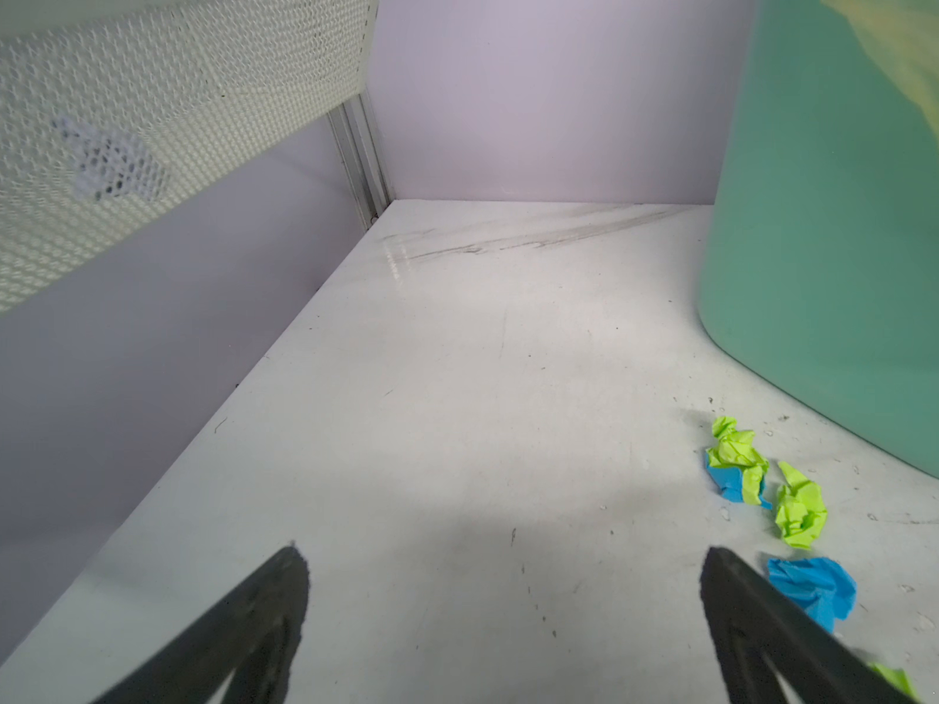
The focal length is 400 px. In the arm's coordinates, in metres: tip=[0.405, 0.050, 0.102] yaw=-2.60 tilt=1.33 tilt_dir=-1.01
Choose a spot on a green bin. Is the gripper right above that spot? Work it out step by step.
Green bin: pixel (869, 274)
Spot straight below the gripper: (525, 672)
Error right in the picture ~ 0.141 m
Error up in the picture ~ 0.091 m
Picture right, in the arm's axes = (cos(yaw), sin(yaw)) = (cos(-2.60), sin(-2.60)) = (-0.857, -0.516)
Picture up, in the arm's axes = (-sin(yaw), cos(yaw)) = (0.516, -0.857)
Move = error right * picture right + error up * picture up = 0.141 * (-0.857, -0.516) + 0.091 * (0.516, -0.857) = (-0.074, -0.151) m
New position = tip + move = (0.405, 0.050) + (-0.074, -0.151) = (0.331, -0.101) m
Distance to move = sqrt((-0.074)**2 + (-0.151)**2) = 0.168 m
Lined up (within 0.02 m)? 0.168 >= 0.02, so no
